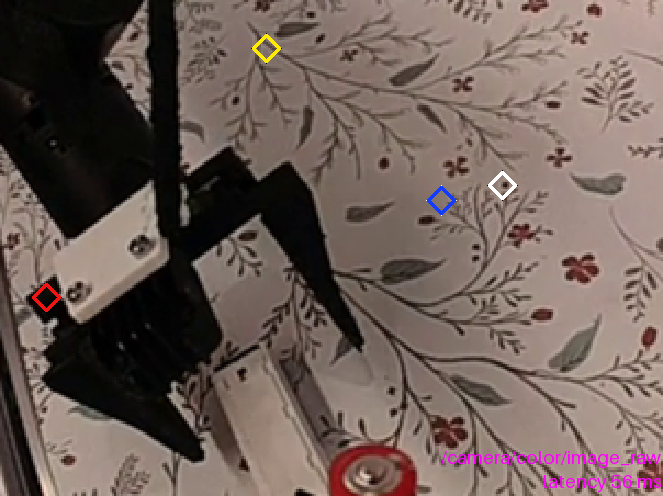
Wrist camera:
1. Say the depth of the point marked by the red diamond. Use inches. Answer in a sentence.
Seen from the camera, the point marked by the red diamond lies at a depth of 11.4in.
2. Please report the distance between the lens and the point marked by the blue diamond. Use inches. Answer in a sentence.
The distance from the camera to the point marked by the blue diamond is 15.3in.
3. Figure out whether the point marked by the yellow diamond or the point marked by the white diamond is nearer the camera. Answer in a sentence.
For the point marked by the white diamond versus the point marked by the yellow diamond, closer to the camera is the point marked by the white diamond.
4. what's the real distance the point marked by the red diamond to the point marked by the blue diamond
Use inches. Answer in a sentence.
Between the point marked by the red diamond and the point marked by the blue diamond, the distance is 7.9in.
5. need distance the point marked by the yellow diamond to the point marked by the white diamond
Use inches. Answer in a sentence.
The vector from the point marked by the yellow diamond to the point marked by the white diamond has a length of 8.5in.
